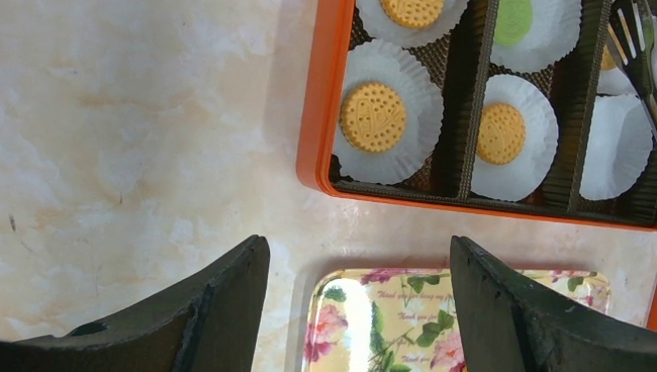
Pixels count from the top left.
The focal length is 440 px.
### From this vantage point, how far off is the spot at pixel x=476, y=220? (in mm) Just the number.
356

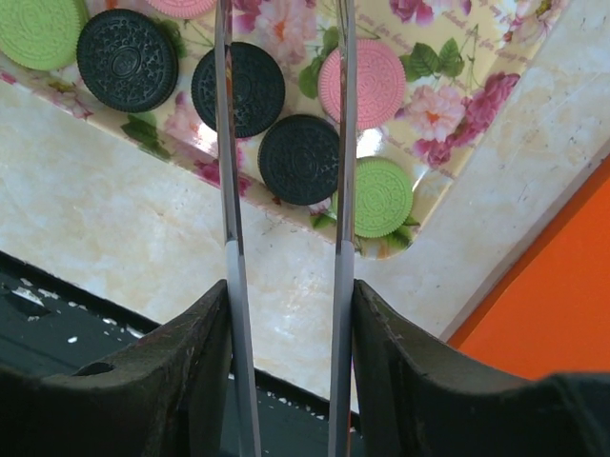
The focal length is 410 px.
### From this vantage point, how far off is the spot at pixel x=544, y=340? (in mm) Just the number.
277

